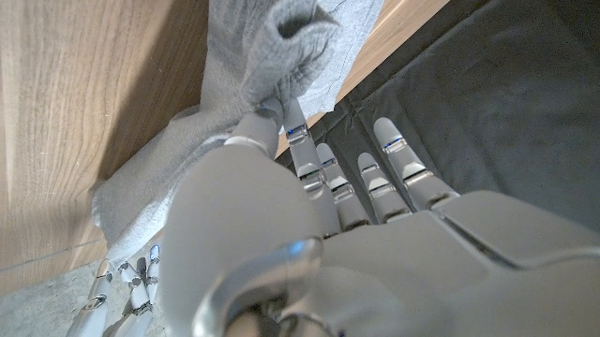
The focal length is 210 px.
the spot at pixel (58, 200) or the spot at pixel (421, 65) nearer to camera
The spot at pixel (58, 200).
the spot at pixel (65, 227) or the spot at pixel (148, 276) nearer to camera
The spot at pixel (148, 276).
the spot at pixel (59, 157) or the spot at pixel (449, 21) nearer to camera
The spot at pixel (59, 157).
Tell me how far into the scene the spot at pixel (480, 93) sits, measured from the camera. (Unit: cm) Write numbers in words.
Forty-eight centimetres.
Length of the straight line joining the spot at pixel (449, 21) and the spot at pixel (58, 200)? (Unit: cm) Write numbers in words.
Ninety centimetres.
